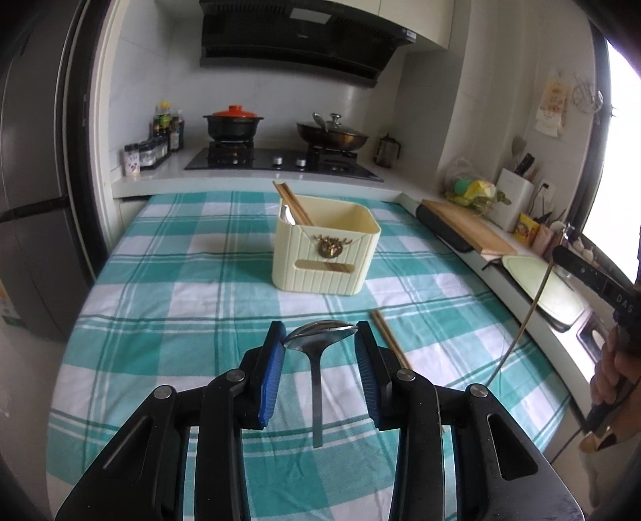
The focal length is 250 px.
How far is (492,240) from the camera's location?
61.4 cm

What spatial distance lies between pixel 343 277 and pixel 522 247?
0.818 meters

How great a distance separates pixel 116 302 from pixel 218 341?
20.3 centimetres

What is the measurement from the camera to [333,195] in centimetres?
81.2

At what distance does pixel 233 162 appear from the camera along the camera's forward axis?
2.744ft

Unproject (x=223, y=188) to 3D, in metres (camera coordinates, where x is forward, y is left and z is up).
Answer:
(0.694, 0.291, 0.236)

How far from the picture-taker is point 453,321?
417mm

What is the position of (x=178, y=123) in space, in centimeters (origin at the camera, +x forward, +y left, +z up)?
(88.0, 65.5, 66.1)

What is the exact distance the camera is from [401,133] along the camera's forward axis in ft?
3.798

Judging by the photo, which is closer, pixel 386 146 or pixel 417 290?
pixel 417 290

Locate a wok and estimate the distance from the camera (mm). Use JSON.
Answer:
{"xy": [333, 136], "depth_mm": 864}

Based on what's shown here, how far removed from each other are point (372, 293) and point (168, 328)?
352 mm

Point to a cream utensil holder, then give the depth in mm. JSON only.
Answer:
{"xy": [327, 257], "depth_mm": 378}

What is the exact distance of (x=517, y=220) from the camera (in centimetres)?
79.7

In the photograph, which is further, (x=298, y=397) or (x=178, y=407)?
(x=298, y=397)

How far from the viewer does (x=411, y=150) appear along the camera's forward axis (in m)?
1.104

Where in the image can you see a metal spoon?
[318, 385]

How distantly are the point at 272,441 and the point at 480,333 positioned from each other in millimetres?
417

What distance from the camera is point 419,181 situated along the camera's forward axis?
3.516 ft

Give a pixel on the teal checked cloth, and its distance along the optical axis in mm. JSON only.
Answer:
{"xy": [192, 305], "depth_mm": 347}

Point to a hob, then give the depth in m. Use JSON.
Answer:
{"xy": [280, 160], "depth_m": 0.828}

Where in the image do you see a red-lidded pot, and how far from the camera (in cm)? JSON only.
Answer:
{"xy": [232, 124], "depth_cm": 78.1}
